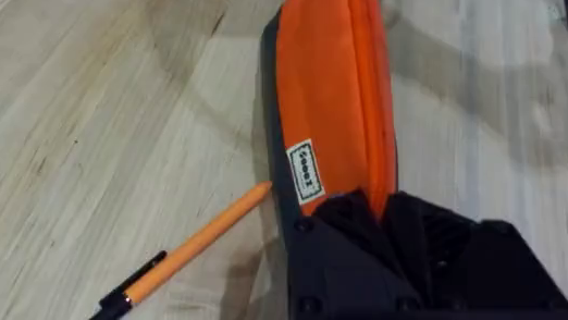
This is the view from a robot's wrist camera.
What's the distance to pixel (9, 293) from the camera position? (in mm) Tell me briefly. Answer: I'd estimate 204 mm.
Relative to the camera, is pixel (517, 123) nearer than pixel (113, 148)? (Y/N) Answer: N
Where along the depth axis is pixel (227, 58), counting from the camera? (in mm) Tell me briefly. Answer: It's about 319 mm away.
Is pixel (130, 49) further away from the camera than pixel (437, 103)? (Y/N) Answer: N
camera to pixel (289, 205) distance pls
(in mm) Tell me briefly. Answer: Depth: 247 mm.
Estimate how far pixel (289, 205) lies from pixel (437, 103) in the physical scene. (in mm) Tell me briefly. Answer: ~197 mm
